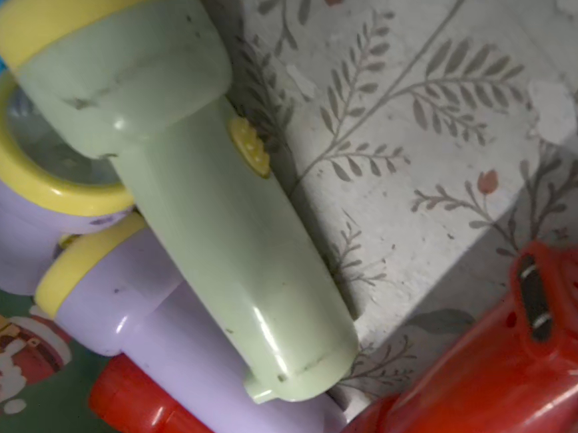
**Question:** Distance from camera: which is greater, the spot at column 122, row 282 or the spot at column 401, row 283?
**Answer:** The spot at column 122, row 282

**Question:** Checking: how far is the spot at column 198, row 43 from my camera right now?
**Answer:** Around 118 mm

**Question:** Which is closest to the camera between the spot at column 40, row 416 and the spot at column 20, row 79?
**Answer:** The spot at column 20, row 79

**Question:** Along the viewing direction, how far away is the spot at column 563, row 240?
**Answer:** Around 103 mm

**Question:** If you measured straight from the spot at column 78, row 175 to the spot at column 563, row 240 with a ruler, what would you get?
**Answer:** Around 134 mm

